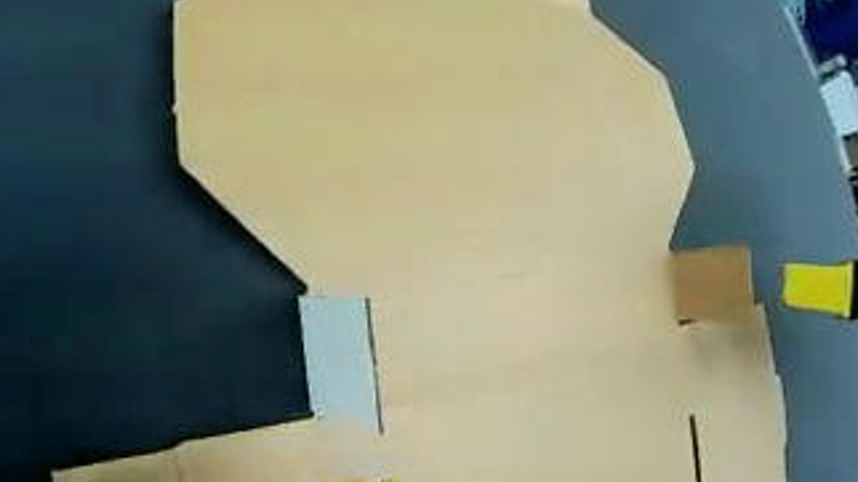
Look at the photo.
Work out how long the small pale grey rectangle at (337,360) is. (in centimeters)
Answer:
3.7 cm
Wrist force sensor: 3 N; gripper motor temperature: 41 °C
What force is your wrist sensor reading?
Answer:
3 N
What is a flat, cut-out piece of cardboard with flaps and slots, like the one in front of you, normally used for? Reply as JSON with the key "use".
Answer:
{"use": "folding into a box to hold or pack things"}
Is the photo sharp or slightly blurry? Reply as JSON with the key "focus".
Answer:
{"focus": "slightly blurry"}
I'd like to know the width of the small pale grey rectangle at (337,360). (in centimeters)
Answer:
2.1 cm
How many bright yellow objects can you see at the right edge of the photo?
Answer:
There is one bright yellow object at the right edge.
